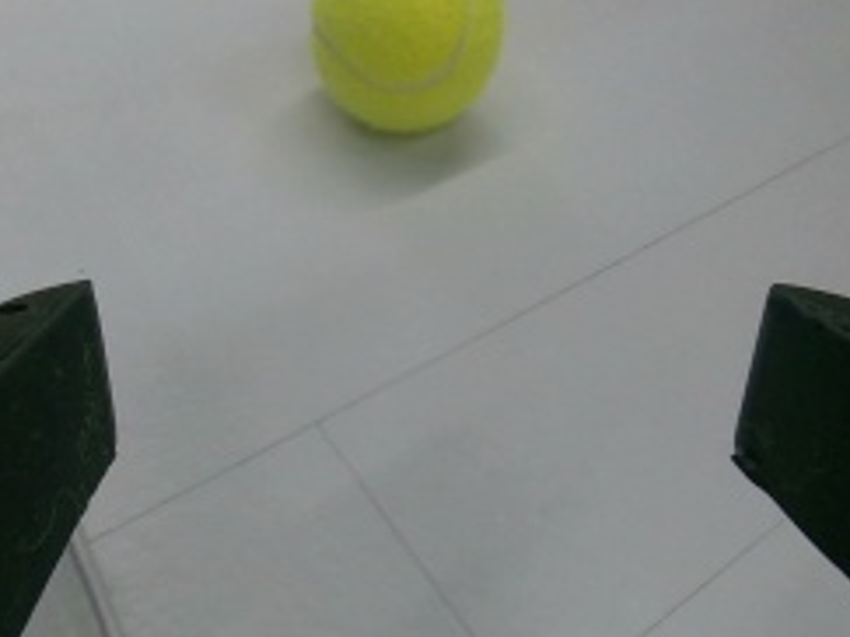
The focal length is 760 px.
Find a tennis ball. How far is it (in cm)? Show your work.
Pixel: (407, 22)
Edge pixels: (313, 50), (498, 50)
Apparent span = 498 - 313 = 185 px
Actual span: about 6.1 cm
Depth = focal length * actual span / apparent span = 760 * 6.1 / 185 = 25.1 cm
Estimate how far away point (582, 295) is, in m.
0.24
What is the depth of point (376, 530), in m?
0.19
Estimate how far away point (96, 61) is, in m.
0.29
